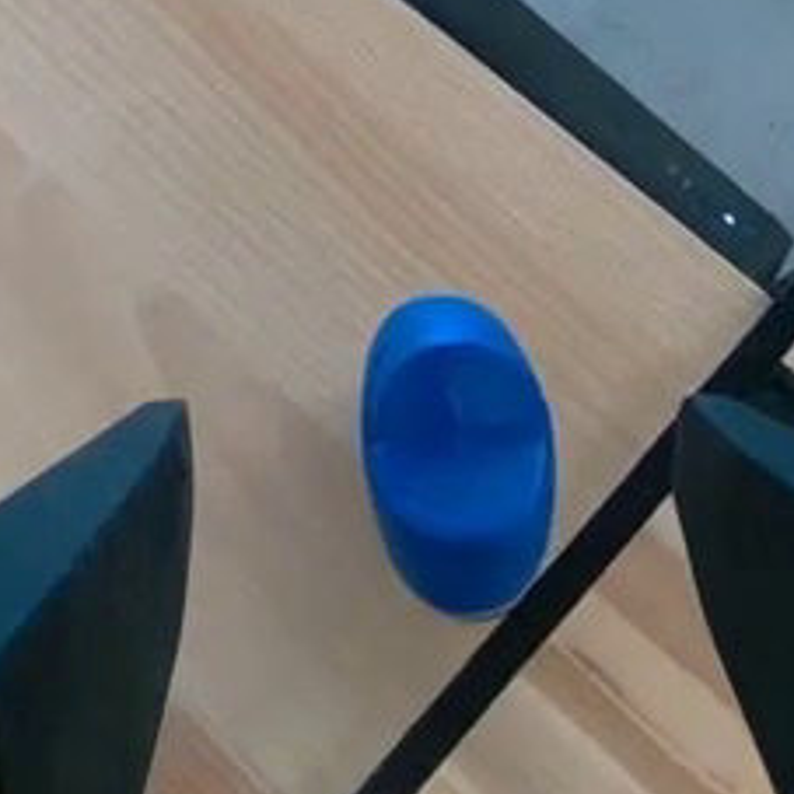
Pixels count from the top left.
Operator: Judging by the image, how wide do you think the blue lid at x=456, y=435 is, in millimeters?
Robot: The blue lid at x=456, y=435: about 39 mm.
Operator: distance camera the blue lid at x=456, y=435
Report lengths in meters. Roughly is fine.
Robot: I'd estimate 0.24 m.
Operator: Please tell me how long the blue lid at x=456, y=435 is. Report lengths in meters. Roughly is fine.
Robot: I'd put the blue lid at x=456, y=435 at 0.07 m.
